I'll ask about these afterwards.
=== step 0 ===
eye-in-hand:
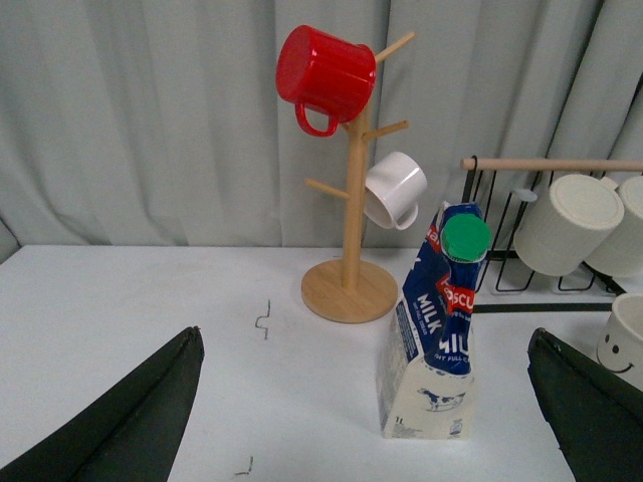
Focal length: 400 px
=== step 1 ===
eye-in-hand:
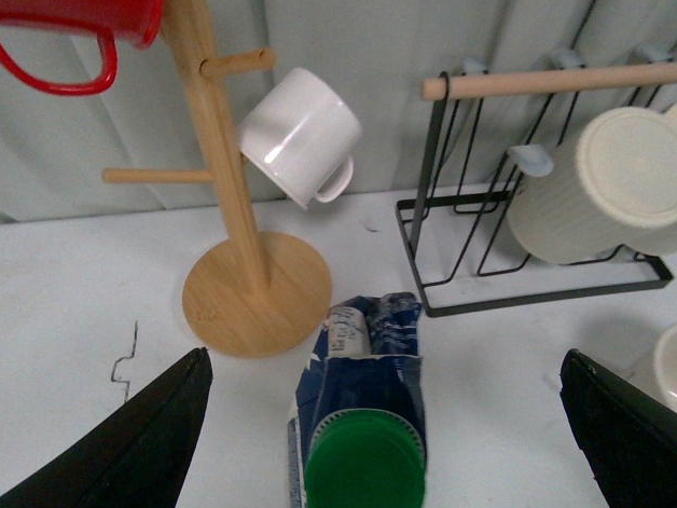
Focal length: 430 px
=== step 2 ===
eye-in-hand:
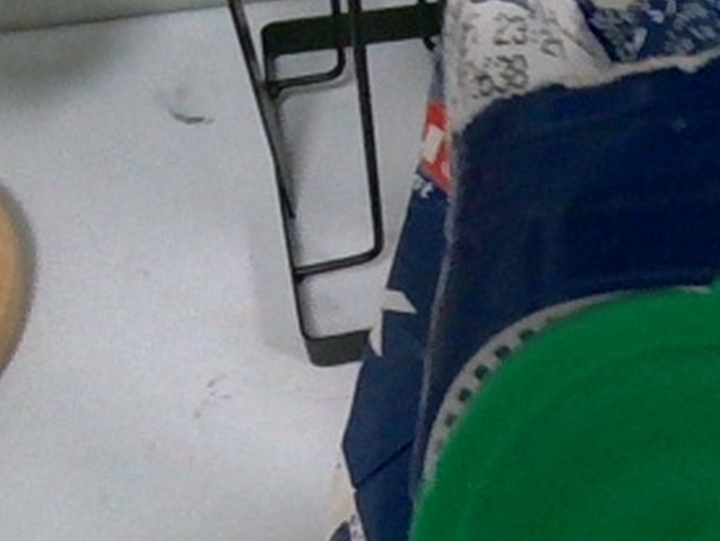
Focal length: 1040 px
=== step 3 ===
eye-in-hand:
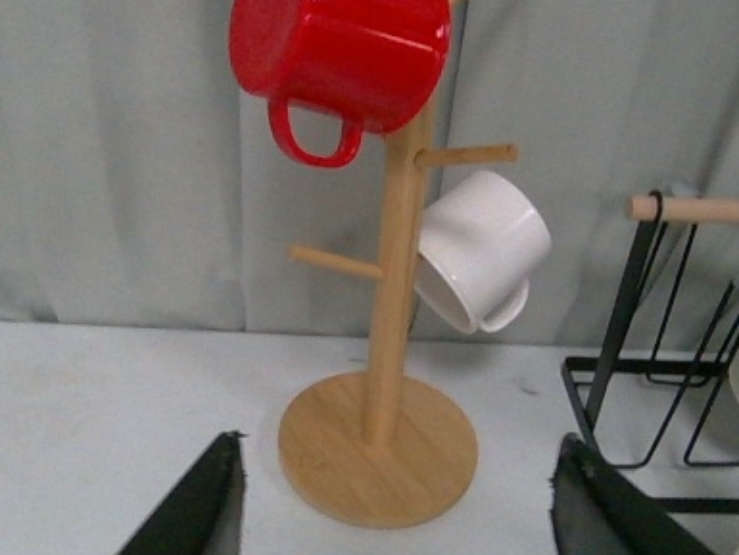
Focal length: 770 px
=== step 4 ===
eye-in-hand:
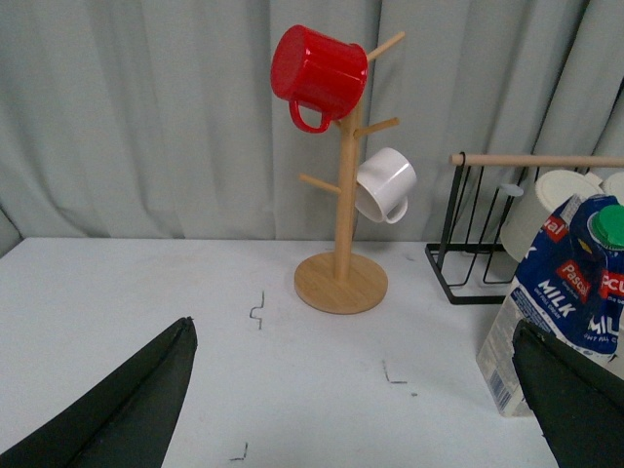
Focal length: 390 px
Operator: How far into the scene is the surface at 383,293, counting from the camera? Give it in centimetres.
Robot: 49.9 centimeters
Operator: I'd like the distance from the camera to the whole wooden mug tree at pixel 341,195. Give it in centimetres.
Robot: 45.2 centimeters
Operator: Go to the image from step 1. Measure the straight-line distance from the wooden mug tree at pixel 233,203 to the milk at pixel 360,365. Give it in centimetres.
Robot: 18.7 centimeters
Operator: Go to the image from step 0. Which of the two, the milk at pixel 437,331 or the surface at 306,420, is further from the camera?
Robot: the surface at 306,420
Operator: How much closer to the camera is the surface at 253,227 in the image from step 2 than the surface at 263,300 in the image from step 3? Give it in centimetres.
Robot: 21.4 centimeters
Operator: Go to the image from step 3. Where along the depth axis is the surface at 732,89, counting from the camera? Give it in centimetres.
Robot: 45.3 centimeters
